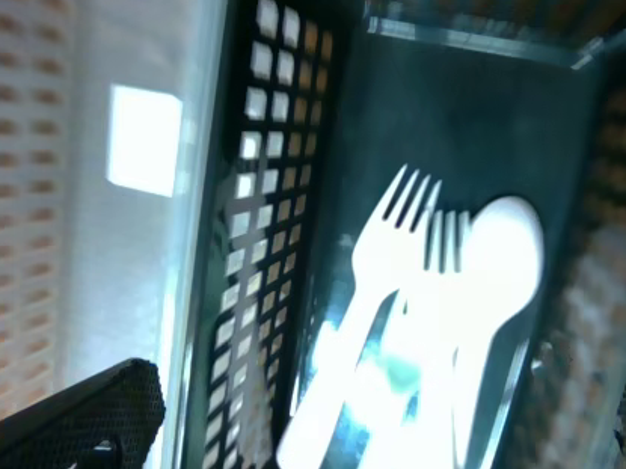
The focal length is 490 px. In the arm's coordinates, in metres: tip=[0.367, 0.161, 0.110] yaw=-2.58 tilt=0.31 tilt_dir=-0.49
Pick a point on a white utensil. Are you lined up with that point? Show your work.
White utensil: at (506, 243)
Where the gripper would land: (429, 265)
Offset right in the picture ≈ 0.030 m
Offset up in the picture ≈ 0.011 m
Picture right, in the arm's axes = (cos(yaw), sin(yaw)) = (cos(-2.58), sin(-2.58)) = (-0.846, -0.533)
Picture up, in the arm's axes = (-sin(yaw), cos(yaw)) = (0.533, -0.846)
Move = offset right × picture right + offset up × picture up = 0.030 × (-0.846, -0.533) + 0.011 × (0.533, -0.846) = (-0.020, -0.025) m
Goal = tip + move = (0.367, 0.161) + (-0.020, -0.025) = (0.347, 0.136) m
Distance to move = √((-0.020)² + (-0.025)²) = 0.032 m
Lined up (within 0.02 m)? 0.032 ≥ 0.02, so no
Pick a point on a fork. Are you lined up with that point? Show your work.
Fork: at (388, 249)
Where the gripper would land: (429, 265)
Offset right in the picture ≈ -0.017 m
Offset up in the picture ≈ 0.006 m
Picture right, in the arm's axes = (cos(yaw), sin(yaw)) = (cos(-2.58), sin(-2.58)) = (-0.846, -0.533)
Picture up, in the arm's axes = (-sin(yaw), cos(yaw)) = (0.533, -0.846)
Move = offset right × picture right + offset up × picture up = -0.017 × (-0.846, -0.533) + 0.006 × (0.533, -0.846) = (0.018, 0.004) m
Goal = tip + move = (0.367, 0.161) + (0.018, 0.004) = (0.385, 0.165) m
Distance to move = √(0.018² + 0.004²) = 0.018 m
Lined up (within 0.02 m)? 0.018 < 0.02, so yes
